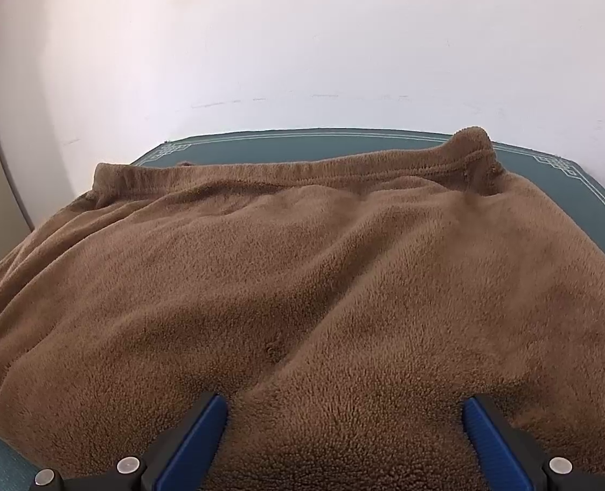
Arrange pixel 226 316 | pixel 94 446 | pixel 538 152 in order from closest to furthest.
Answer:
pixel 94 446, pixel 226 316, pixel 538 152

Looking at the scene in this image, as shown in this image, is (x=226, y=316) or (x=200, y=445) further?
(x=226, y=316)

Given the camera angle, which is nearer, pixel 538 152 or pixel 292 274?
pixel 292 274

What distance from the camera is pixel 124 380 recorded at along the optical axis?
11.7 cm

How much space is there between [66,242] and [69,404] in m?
0.181

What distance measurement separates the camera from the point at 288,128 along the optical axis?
57.6cm

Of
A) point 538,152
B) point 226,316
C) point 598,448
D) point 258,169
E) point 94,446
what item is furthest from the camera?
point 538,152

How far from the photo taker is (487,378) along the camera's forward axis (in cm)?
10.3

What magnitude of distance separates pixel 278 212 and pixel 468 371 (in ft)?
0.502

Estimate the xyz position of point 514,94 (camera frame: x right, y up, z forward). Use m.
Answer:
(0.330, 0.267, 0.424)

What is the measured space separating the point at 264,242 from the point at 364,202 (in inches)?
3.10

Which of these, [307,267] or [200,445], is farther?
[307,267]

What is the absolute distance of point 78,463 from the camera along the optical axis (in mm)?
88

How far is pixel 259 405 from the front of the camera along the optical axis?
0.108m

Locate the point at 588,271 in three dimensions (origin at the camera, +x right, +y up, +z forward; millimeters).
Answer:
(150, -6, 128)

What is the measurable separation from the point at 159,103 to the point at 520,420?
73.8cm

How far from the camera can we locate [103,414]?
0.105 m

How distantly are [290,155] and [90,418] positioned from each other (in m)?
0.391

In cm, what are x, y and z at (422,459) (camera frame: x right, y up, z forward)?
(3.7, -6.6, 8.3)

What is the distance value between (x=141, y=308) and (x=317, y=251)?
9.6 cm

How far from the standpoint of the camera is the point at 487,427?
74mm

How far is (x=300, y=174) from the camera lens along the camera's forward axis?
0.265m

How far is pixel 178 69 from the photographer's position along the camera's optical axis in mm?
555
